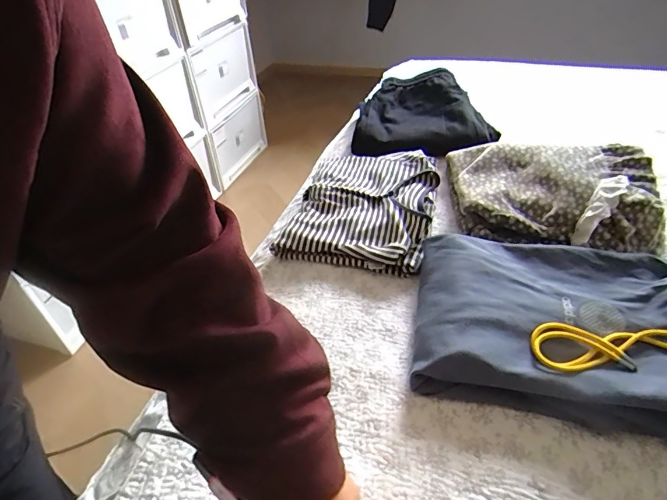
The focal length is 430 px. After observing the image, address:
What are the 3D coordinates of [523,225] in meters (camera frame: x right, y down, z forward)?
(0.262, -0.034, 0.598)

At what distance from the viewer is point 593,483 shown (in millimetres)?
392

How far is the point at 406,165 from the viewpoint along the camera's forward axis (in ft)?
2.506

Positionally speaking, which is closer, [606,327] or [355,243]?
[606,327]

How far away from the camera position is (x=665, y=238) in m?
0.614

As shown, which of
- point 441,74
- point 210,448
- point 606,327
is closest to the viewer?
point 210,448

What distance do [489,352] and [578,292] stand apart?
15.4 centimetres

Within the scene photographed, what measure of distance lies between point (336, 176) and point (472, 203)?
24.9cm

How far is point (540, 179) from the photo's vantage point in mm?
653

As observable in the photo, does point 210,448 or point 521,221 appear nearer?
point 210,448

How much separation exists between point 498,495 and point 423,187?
456mm

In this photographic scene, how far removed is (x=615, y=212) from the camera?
572 mm

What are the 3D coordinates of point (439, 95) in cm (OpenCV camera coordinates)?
(22.8, -33.3, 93.6)

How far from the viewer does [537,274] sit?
21.19 inches

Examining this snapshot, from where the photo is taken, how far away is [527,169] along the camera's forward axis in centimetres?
67.5

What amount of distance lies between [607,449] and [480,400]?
120 mm

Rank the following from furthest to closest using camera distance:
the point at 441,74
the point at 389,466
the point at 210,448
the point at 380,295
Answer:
the point at 441,74
the point at 380,295
the point at 389,466
the point at 210,448

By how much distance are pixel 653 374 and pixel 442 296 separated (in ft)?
0.705

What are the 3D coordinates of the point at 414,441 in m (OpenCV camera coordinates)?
(0.079, 0.186, 0.423)

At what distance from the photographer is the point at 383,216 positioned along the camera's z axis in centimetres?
63.8

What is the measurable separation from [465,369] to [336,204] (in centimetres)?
34.3

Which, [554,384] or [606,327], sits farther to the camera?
[606,327]

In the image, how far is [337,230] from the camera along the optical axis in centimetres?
63.4
